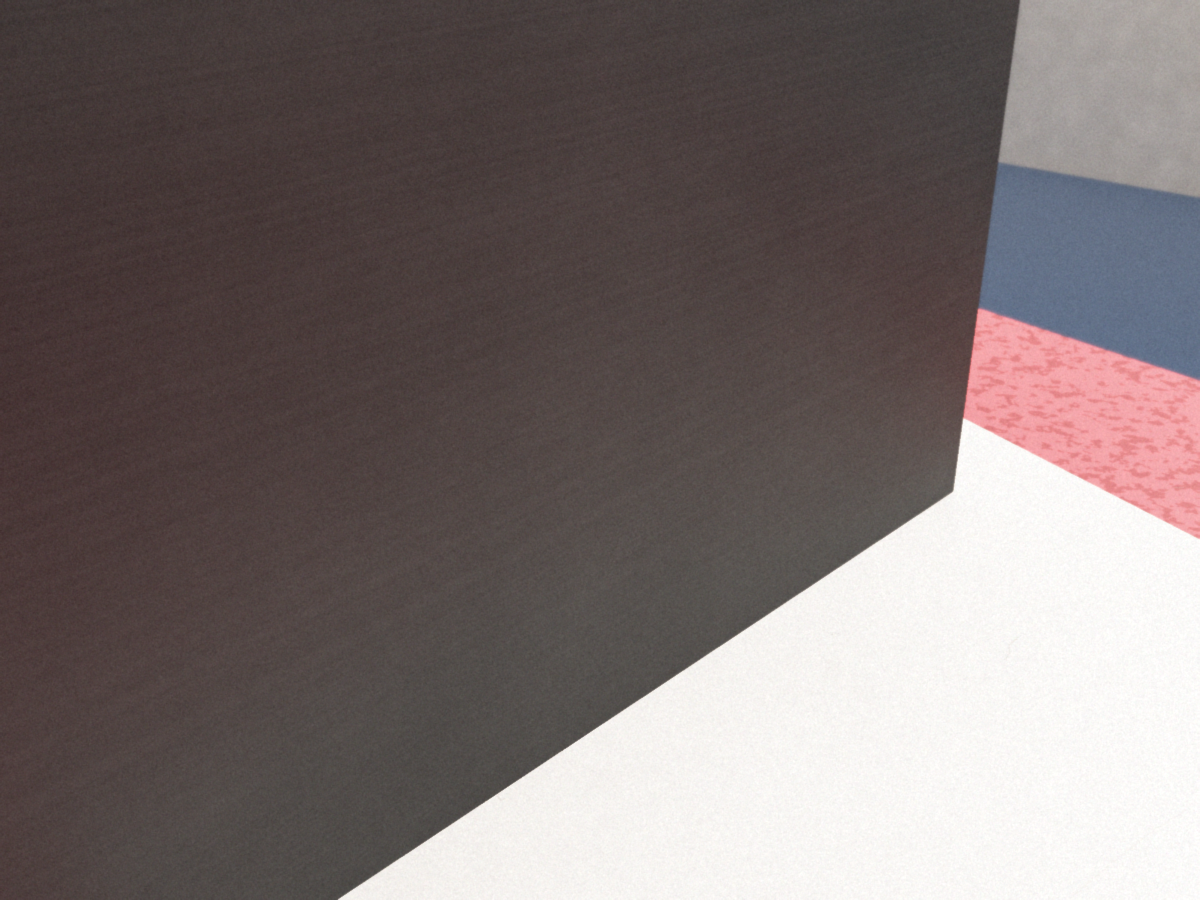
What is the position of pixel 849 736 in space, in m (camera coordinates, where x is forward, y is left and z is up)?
(0.319, -0.051, -0.059)

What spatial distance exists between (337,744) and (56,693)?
5.8cm

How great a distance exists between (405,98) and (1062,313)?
2.845 meters

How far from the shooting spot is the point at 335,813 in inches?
10.42

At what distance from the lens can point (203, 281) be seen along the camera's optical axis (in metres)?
0.211

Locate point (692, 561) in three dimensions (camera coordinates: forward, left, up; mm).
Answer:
(329, -20, -24)

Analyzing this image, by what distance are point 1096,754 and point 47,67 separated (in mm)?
237

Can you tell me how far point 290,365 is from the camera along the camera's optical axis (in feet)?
0.744

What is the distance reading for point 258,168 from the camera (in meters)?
0.212

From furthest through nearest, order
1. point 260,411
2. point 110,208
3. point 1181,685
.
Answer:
point 1181,685
point 260,411
point 110,208

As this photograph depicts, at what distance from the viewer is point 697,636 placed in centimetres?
34.0

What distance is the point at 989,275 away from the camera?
3.113m

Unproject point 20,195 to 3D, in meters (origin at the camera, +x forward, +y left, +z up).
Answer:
(0.186, 0.069, 0.030)

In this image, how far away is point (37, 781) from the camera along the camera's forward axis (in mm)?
214

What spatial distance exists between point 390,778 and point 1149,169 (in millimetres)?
3769

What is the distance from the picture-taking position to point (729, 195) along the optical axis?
0.983ft

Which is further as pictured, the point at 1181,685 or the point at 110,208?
the point at 1181,685

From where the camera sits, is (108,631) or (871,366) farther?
(871,366)

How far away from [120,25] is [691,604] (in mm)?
185

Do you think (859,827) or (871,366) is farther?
(871,366)

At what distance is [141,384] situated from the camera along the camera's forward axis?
8.18 inches

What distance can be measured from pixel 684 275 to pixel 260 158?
0.344ft

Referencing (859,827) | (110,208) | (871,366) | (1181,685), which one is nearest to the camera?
(110,208)
